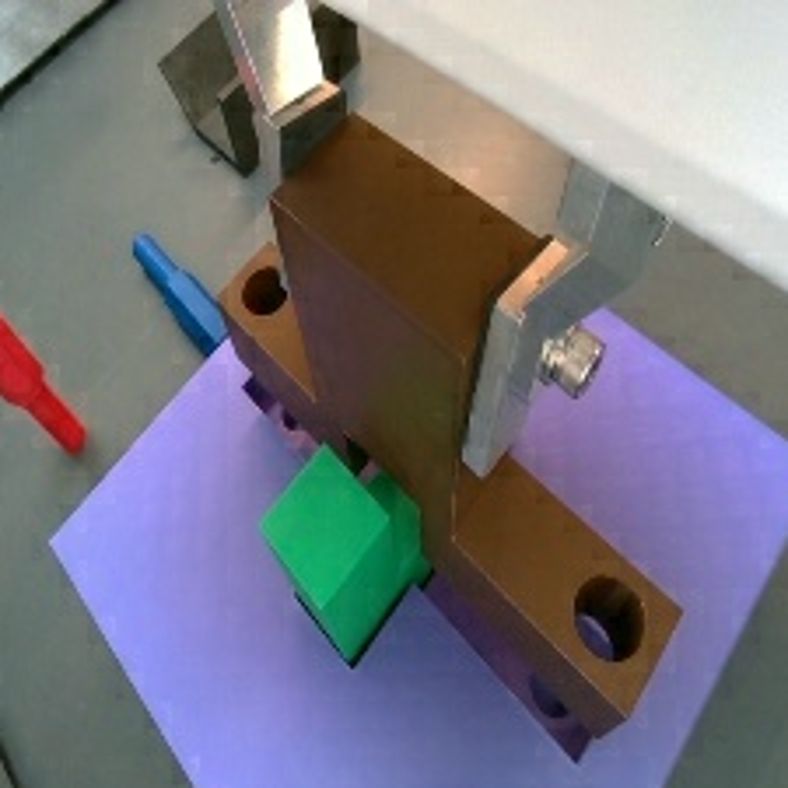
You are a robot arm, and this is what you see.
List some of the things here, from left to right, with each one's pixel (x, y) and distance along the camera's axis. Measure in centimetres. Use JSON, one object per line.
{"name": "dark gray block", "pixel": [201, 75], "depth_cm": 40.7}
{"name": "green block", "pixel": [348, 548], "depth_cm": 16.9}

